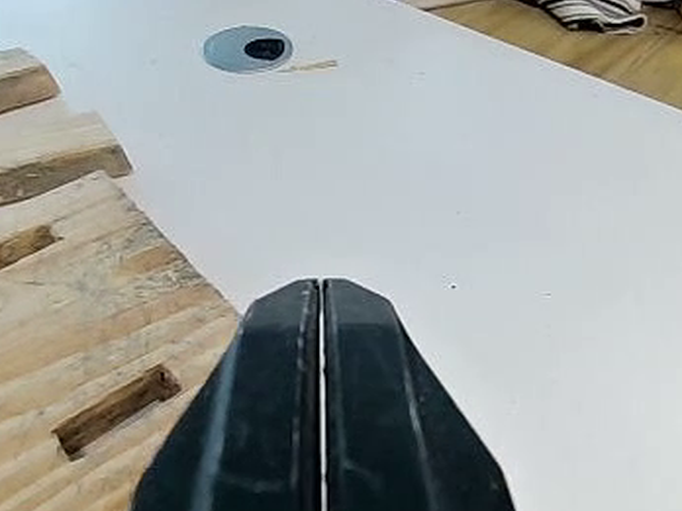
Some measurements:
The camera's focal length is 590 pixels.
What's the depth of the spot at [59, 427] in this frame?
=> About 0.166 metres.
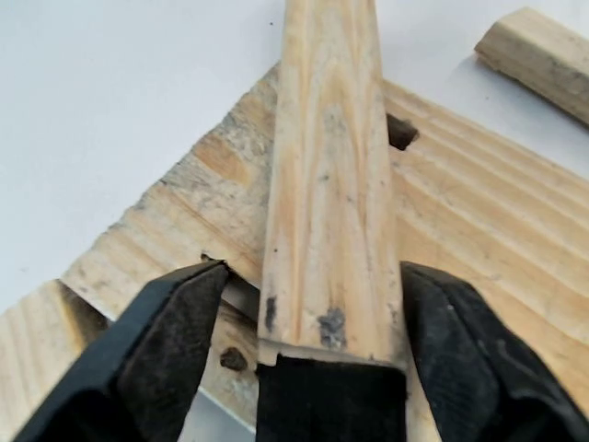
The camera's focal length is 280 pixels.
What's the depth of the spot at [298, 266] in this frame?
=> About 0.081 metres.
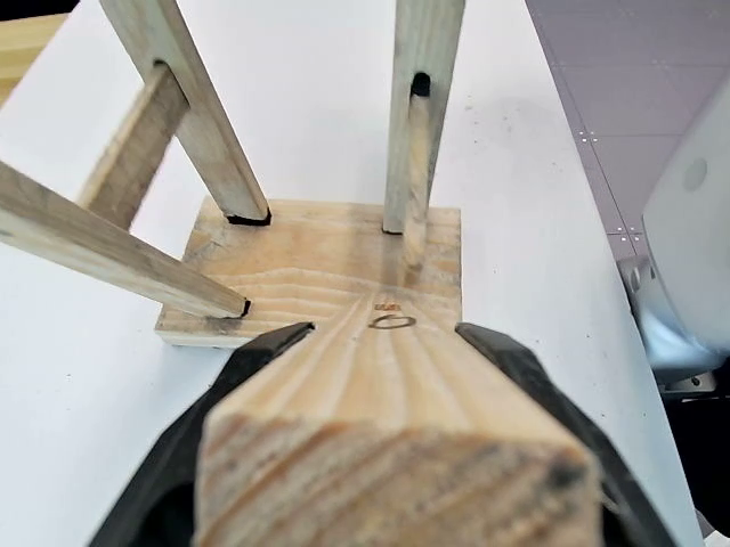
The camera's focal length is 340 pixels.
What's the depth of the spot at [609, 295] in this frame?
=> About 0.295 metres.
